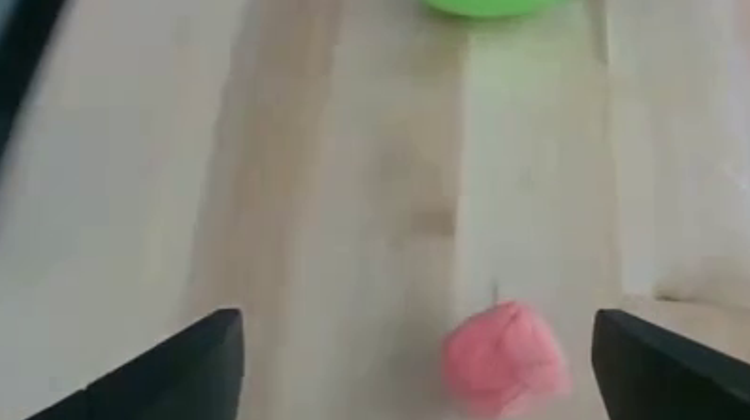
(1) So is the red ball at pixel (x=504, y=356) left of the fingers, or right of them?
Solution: right
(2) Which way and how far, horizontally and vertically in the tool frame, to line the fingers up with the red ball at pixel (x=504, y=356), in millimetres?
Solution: right by 19, down by 21
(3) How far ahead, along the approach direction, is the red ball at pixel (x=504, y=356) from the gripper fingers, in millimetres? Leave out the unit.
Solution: 26
